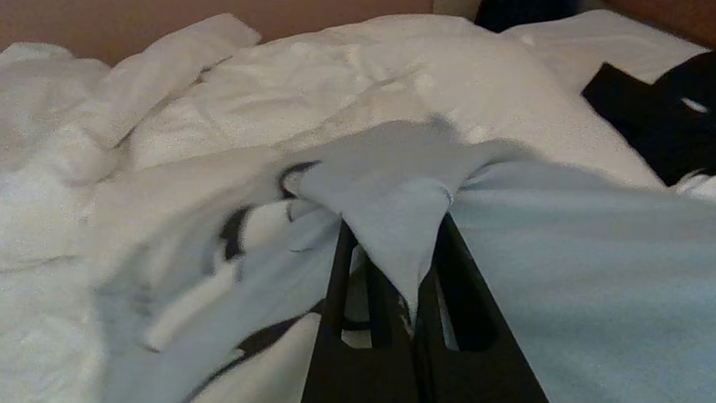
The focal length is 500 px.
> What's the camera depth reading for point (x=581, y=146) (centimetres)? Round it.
89cm.
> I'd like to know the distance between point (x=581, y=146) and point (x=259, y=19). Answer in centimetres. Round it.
154cm.
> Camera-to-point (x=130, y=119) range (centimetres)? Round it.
110cm.
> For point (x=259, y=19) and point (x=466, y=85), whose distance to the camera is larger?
Point (x=259, y=19).
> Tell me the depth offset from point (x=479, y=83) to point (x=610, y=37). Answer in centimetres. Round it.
41cm.
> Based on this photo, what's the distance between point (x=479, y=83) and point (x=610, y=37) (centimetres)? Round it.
67cm.
